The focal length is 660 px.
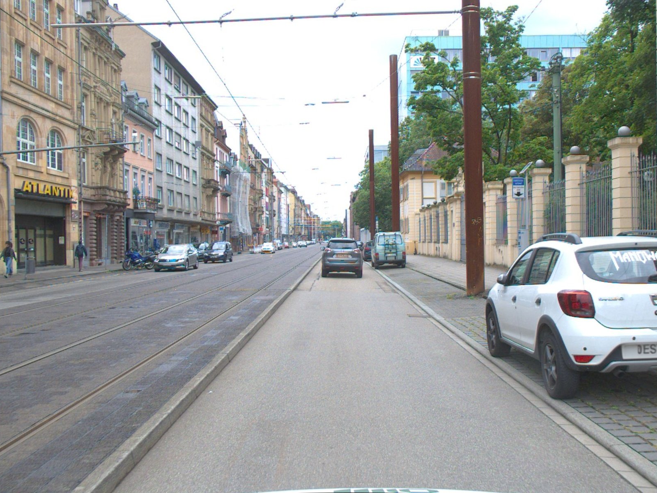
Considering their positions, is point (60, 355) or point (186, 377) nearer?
point (186, 377)

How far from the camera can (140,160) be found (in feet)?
183

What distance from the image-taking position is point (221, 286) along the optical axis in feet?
71.5

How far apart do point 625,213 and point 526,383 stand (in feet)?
39.4

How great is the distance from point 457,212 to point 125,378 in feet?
116

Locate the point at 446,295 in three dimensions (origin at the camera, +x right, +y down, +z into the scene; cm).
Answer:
(342, 134, 1916)

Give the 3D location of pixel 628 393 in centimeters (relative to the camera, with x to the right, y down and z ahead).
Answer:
(303, 141, 659)

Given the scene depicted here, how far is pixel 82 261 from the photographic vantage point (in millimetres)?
37508

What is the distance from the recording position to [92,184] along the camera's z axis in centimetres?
4448

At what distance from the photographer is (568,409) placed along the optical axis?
6235 mm

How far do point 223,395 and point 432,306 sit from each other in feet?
34.3

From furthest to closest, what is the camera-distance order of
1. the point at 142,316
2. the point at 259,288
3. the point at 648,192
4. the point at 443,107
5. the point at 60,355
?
the point at 443,107 → the point at 259,288 → the point at 648,192 → the point at 142,316 → the point at 60,355

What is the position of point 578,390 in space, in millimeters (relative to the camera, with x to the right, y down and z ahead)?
(2589, 1425, 6784)

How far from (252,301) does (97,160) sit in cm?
3250

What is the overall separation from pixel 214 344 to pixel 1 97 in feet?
94.1

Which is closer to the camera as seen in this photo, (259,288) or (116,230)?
(259,288)

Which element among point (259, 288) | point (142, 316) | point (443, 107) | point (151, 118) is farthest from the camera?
point (151, 118)

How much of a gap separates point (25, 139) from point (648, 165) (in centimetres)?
3299

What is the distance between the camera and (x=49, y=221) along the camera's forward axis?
40.4 meters

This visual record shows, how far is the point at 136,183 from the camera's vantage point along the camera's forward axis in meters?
54.8

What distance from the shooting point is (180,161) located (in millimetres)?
69677

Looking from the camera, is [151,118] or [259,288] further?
[151,118]

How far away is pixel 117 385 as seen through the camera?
22.0ft
